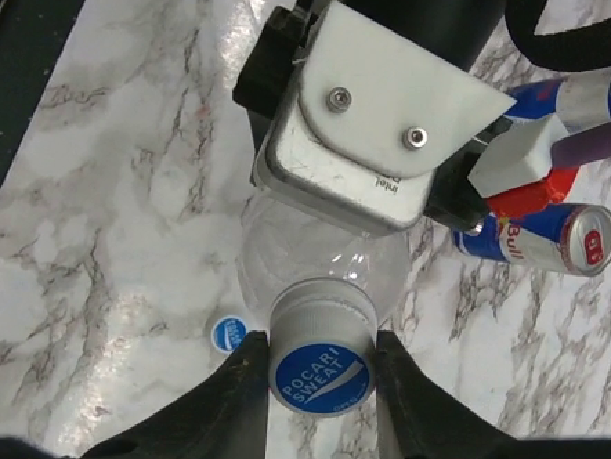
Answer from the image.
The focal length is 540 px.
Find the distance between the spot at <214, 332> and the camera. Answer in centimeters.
That's 39.2 cm.
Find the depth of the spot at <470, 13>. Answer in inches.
Its depth is about 7.1 in.
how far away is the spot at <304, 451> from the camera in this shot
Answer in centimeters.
Maybe 44.5 cm.
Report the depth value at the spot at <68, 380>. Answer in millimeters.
I'd say 371 mm.
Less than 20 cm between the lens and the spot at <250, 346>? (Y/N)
Y
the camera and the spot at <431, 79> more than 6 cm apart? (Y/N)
Y
